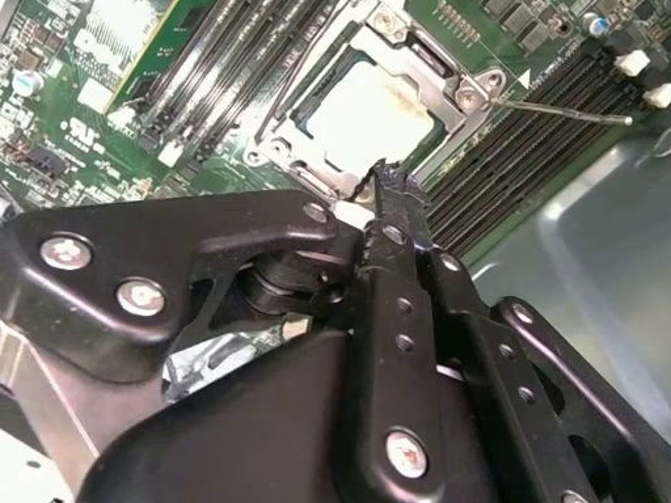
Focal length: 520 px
Between the surface at [11, 165] and the surface at [336, 231], the object deeper in the scene is the surface at [11, 165].
The range from the camera to the thin lever at [557, 113] is 22 centimetres.
The surface at [458, 249] lies at roughly 26 centimetres from the camera.
Checking the surface at [345, 42] against the surface at [209, 178], the one with less depth is the surface at [345, 42].
The thin lever at [557, 113] and the surface at [209, 178] are 16 centimetres apart.
The Euclidean distance from the surface at [561, 392] to the surface at [345, 42] measures 15 centimetres.
